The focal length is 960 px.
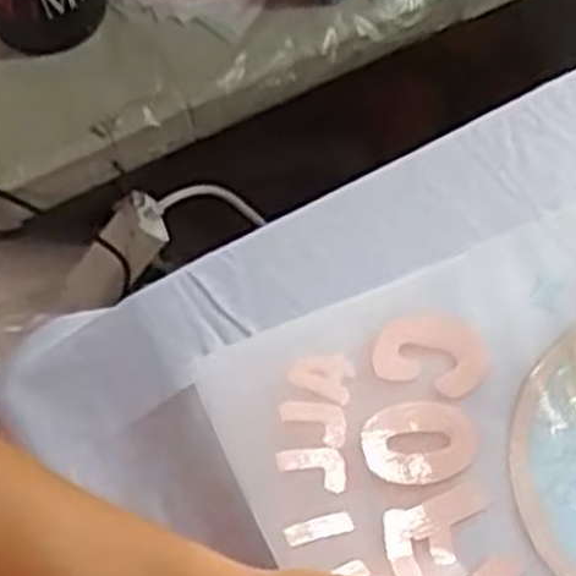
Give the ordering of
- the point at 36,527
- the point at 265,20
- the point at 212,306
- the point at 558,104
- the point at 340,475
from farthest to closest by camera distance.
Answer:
the point at 265,20, the point at 558,104, the point at 212,306, the point at 340,475, the point at 36,527

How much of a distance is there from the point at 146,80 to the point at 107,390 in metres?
0.29

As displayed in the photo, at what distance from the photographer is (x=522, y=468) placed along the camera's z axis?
0.41 meters

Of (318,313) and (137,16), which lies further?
(137,16)

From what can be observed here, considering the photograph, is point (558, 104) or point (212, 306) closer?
point (212, 306)

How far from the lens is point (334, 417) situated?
41.1 cm

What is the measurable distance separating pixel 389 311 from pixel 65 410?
0.15 m

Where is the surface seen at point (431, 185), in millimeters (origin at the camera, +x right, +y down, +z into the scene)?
(70, -50, 471)

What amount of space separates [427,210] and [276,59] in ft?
0.82

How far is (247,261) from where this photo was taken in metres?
0.46

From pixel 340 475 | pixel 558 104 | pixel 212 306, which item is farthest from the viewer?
pixel 558 104

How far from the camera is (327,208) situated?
470 millimetres

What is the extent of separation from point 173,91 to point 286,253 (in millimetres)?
254

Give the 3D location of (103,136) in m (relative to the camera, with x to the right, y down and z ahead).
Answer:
(-0.122, -0.100, 0.659)

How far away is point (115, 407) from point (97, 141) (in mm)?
272

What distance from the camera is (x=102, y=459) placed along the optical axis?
1.429ft

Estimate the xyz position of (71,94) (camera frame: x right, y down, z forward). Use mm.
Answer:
(-144, -128, 667)

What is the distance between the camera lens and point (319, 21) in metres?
0.68

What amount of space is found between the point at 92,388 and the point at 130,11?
1.123 feet

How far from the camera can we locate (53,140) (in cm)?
65.1

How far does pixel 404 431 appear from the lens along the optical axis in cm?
41.3

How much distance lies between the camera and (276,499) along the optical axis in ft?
1.28
